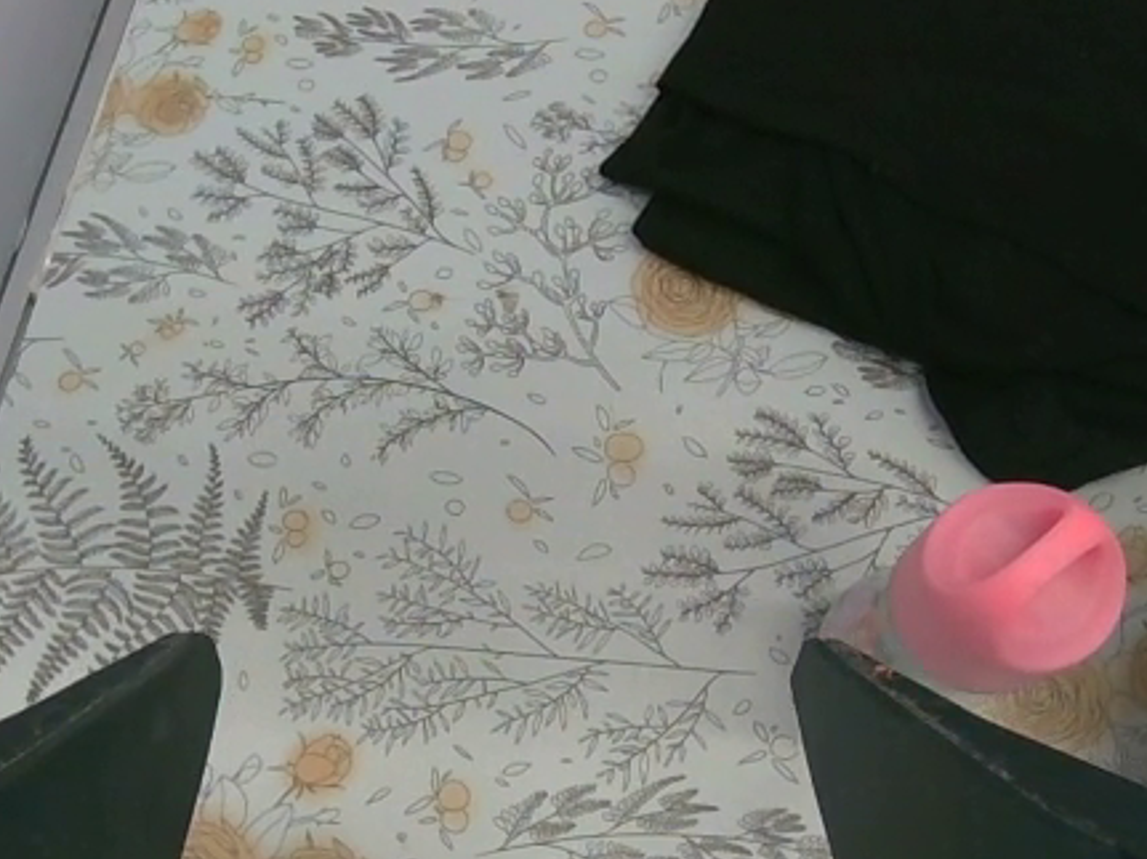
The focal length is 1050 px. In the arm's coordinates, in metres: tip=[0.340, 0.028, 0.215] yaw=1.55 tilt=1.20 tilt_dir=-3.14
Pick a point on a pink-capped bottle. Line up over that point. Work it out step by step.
Pink-capped bottle: pixel (1004, 594)
Spot straight below the gripper: (544, 786)
Offset right in the picture ≈ 0.097 m
Offset up in the picture ≈ 0.025 m
Picture right, in the arm's axes = (cos(yaw), sin(yaw)) = (cos(1.55), sin(1.55)) = (0.021, 1.000)
Picture up, in the arm's axes = (-sin(yaw), cos(yaw)) = (-1.000, 0.021)
Move = offset right × picture right + offset up × picture up = 0.097 × (0.021, 1.000) + 0.025 × (-1.000, 0.021) = (-0.023, 0.098) m
New position = tip + move = (0.340, 0.028) + (-0.023, 0.098) = (0.317, 0.126) m
Length of the move = √((-0.023)² + 0.098²) = 0.101 m
Already lined up (within 0.02 m)? 0.101 ≥ 0.02, so no
